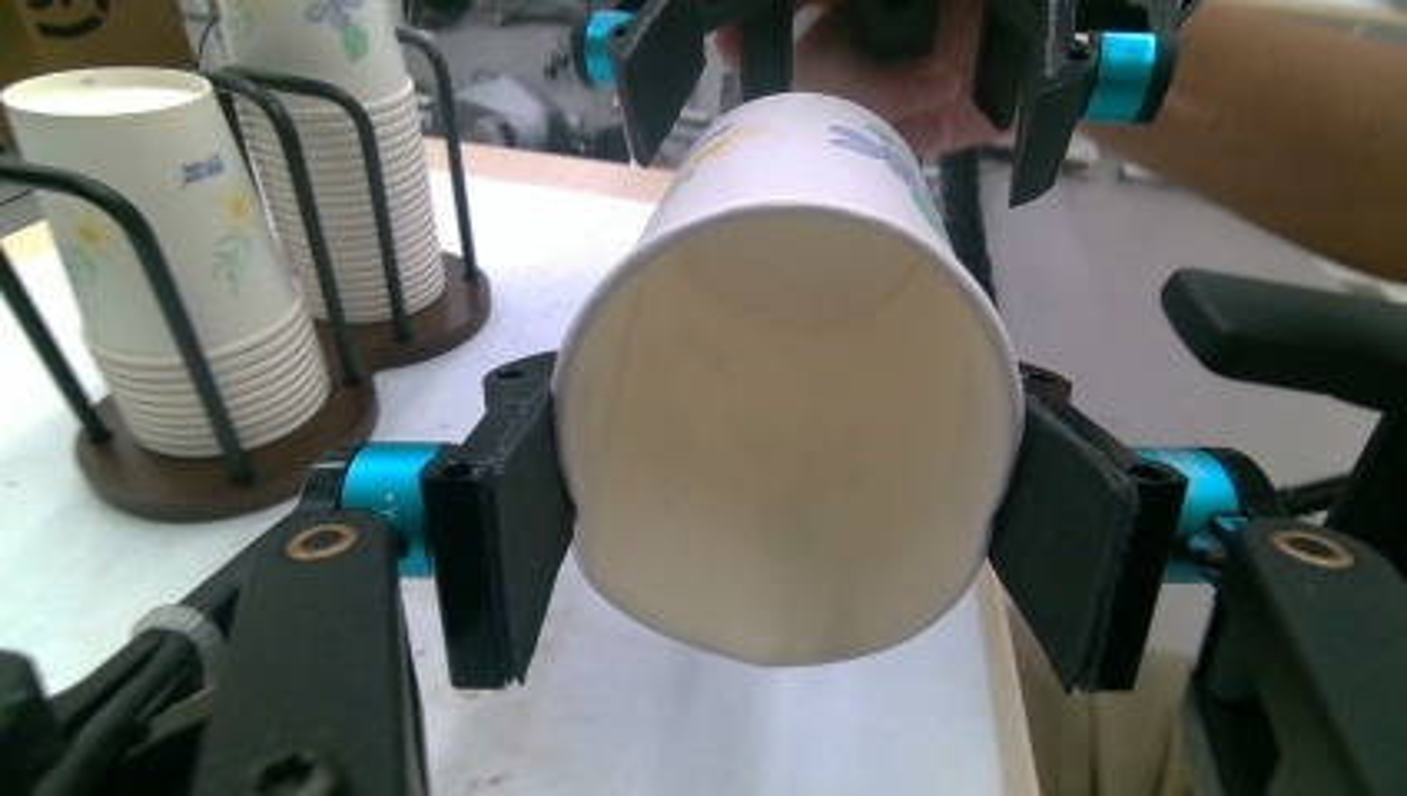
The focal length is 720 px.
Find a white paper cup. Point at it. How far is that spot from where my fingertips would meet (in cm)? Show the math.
Where the fingertips would meet: pixel (765, 446), depth ≈ 11.4 cm
White paper cup: pixel (788, 383), depth ≈ 9.0 cm
Forward = object depth - fingertip depth = 9.0 - 11.4 = -2.4 cm
Right of the fingertips ≈ 0.1 cm
Down from the fingertips ≈ -0.9 cm
Straight-line distance = sqrt(forward^2 + right^2 + down^2) = sqrt((-2.4)^2 + 0.1^2 + (-0.9)^2) = 2.6 cm
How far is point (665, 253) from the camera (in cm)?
8.1
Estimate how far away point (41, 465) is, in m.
0.279
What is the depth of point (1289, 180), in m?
0.280
